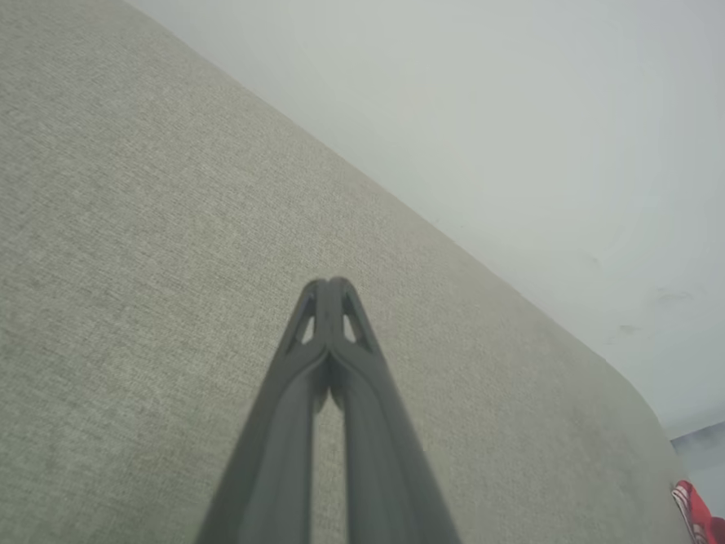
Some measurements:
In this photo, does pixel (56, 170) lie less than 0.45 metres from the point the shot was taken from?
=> Yep
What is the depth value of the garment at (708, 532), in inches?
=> 17.3 inches
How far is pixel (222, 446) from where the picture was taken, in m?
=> 0.172 metres
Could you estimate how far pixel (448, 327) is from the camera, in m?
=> 0.348 metres
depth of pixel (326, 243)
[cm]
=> 30.9 centimetres
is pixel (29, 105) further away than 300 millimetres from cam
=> Nope
